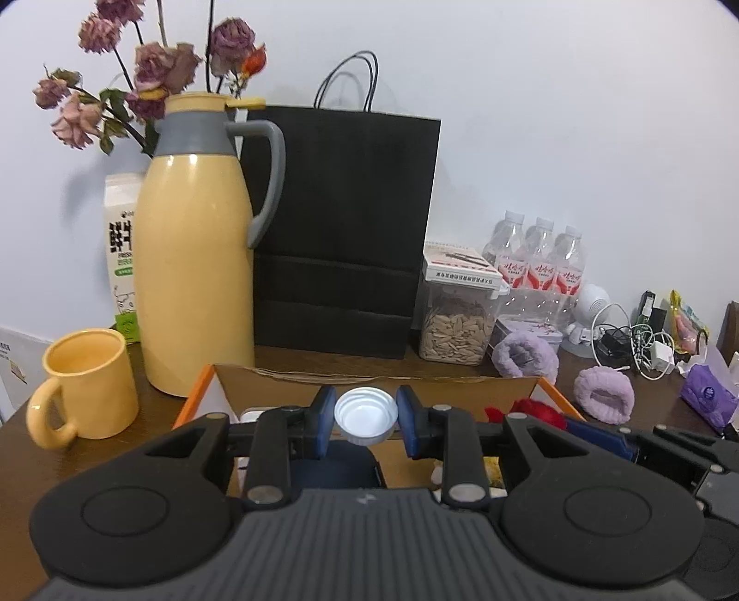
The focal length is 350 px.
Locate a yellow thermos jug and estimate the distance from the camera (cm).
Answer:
[194, 250], 28.6 cm

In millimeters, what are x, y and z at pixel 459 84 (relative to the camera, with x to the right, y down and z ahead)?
(147, -358, 454)

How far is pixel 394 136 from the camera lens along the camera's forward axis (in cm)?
38.6

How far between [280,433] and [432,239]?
504 millimetres

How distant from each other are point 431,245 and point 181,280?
358 mm

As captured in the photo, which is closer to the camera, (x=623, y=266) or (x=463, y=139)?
(x=463, y=139)

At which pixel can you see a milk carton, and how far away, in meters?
(123, 250), 0.359 meters

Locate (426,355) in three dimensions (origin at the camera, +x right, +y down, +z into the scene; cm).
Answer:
(8.4, 6.5, 48.2)

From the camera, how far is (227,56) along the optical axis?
277 millimetres

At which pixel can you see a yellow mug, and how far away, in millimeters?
(88, 384), 221 millimeters

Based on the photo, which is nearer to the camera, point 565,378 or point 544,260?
point 565,378

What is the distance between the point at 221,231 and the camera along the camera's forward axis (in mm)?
297

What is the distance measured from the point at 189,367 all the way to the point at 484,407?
30.3 cm

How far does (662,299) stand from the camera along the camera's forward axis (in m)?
0.602

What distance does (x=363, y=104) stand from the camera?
18.36 inches

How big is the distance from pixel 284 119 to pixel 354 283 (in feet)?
0.780

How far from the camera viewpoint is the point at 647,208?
0.527 meters

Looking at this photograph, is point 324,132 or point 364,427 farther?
point 324,132

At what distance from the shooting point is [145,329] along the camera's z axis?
30.7cm

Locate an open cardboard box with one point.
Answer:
(370, 376)

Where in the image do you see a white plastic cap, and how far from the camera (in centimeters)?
(365, 415), 13.1 centimeters

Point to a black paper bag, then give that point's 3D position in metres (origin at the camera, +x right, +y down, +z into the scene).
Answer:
[342,231], at (-0.032, -0.098, 0.432)

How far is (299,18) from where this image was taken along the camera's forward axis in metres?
0.401
